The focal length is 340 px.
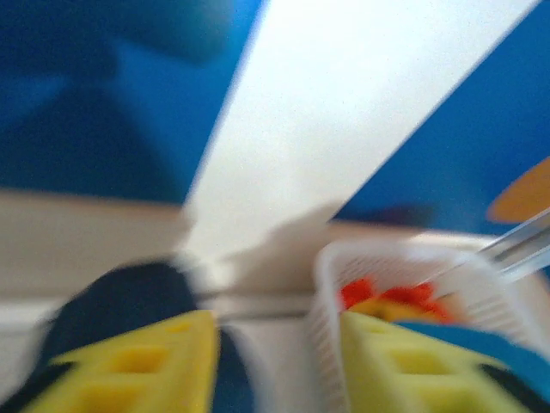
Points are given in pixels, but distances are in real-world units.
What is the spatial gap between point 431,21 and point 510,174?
0.19 m

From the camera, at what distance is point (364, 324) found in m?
0.08

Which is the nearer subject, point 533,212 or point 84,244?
point 84,244

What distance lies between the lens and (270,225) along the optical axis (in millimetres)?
278

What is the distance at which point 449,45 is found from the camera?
0.17m

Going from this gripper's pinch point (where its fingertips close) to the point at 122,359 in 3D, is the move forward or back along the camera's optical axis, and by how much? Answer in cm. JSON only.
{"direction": "back", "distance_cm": 2.4}

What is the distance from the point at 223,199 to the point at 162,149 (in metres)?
0.06

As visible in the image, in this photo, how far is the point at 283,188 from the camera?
9.45 inches

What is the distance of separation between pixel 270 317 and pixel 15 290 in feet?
0.76

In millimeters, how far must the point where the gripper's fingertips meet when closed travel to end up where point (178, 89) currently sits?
121

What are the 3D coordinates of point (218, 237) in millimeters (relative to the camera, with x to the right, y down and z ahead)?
(-45, 26, 277)

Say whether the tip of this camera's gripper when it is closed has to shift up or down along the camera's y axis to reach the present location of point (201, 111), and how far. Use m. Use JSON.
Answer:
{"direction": "up", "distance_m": 0.082}

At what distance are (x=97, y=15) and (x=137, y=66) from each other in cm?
2.4

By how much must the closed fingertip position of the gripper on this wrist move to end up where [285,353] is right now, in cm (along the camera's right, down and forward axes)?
(1.1, 11.6, 25.1)

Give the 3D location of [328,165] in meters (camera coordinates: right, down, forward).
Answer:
(0.038, -0.028, 0.231)

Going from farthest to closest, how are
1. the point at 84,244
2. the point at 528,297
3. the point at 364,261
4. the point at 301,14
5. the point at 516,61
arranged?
1. the point at 528,297
2. the point at 364,261
3. the point at 84,244
4. the point at 516,61
5. the point at 301,14

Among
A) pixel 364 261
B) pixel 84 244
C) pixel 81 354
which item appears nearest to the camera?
pixel 81 354

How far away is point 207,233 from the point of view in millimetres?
269

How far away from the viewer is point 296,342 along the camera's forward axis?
356 mm

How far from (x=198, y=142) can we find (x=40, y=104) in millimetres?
75

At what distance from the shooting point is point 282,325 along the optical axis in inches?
14.24

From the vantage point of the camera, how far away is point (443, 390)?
0.192 feet

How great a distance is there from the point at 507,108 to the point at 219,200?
0.20m

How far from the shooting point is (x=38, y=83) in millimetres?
144

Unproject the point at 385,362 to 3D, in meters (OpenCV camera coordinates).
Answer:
(0.022, 0.030, 0.065)

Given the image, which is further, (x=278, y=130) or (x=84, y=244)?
(x=84, y=244)
